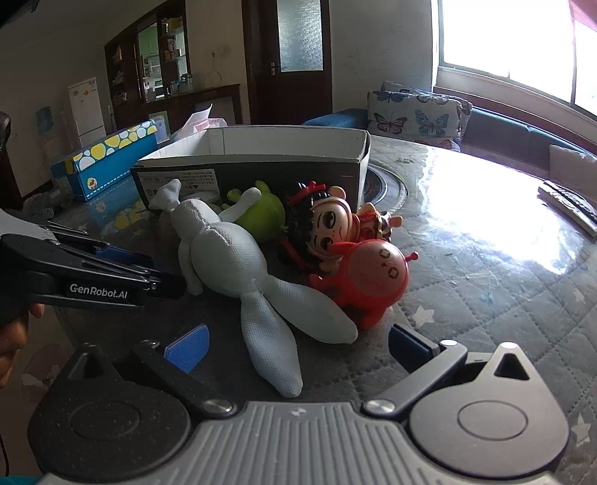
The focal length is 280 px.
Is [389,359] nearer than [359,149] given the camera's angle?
Yes

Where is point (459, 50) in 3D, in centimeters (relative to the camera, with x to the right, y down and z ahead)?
(146.8, -189.2, 166.4)

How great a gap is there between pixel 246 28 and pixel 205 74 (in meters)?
0.708

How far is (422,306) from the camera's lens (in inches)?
7.68

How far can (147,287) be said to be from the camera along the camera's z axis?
0.135 m

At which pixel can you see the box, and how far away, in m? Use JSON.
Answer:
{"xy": [261, 156], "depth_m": 0.265}

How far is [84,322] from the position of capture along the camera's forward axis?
191 mm

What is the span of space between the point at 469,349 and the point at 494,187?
36.2cm

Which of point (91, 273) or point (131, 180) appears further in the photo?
point (131, 180)

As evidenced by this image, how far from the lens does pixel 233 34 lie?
194.4 cm

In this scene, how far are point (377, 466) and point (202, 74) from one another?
3237mm

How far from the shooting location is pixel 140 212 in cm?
34.6

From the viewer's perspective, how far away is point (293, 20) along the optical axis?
1893 mm

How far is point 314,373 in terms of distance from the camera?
160mm

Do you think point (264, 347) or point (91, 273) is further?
point (264, 347)

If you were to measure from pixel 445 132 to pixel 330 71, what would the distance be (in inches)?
42.07

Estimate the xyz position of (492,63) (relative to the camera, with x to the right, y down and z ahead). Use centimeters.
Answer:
(175.4, -176.0, 155.5)

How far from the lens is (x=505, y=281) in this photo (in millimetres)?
207
